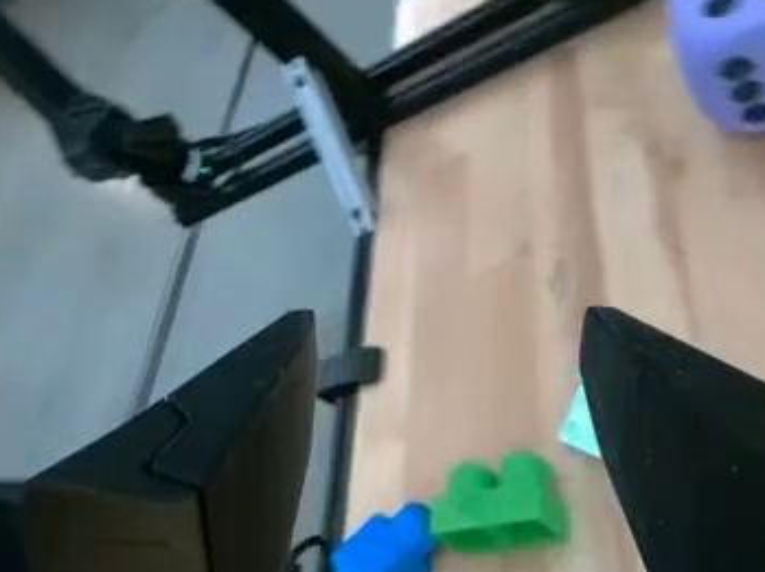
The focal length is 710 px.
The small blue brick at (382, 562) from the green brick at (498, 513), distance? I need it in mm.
Approx. 74mm
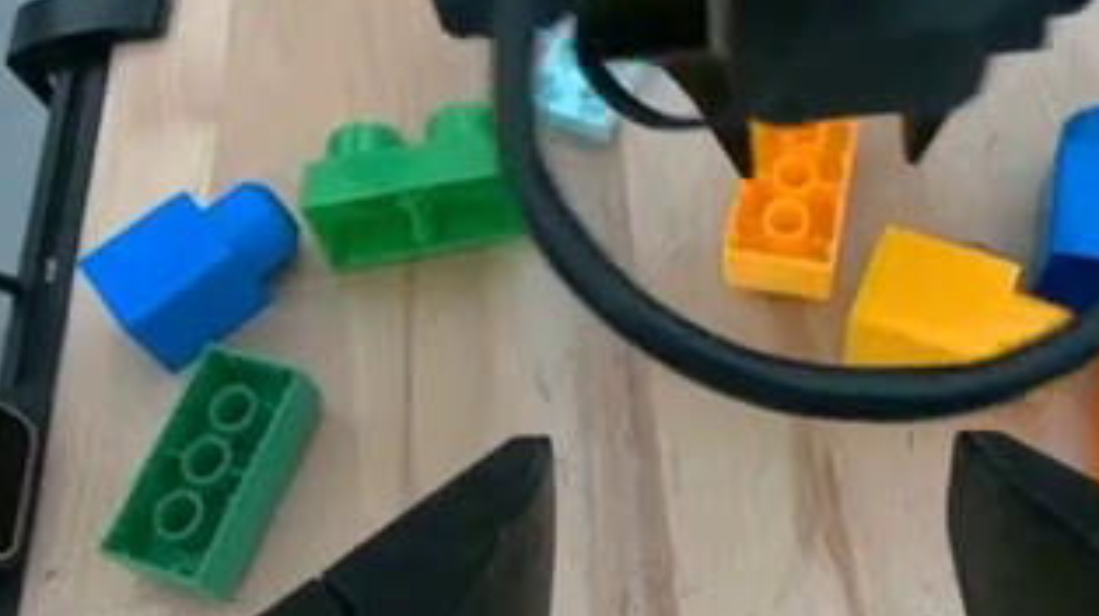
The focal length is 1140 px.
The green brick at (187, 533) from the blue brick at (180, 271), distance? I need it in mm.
Approx. 78mm
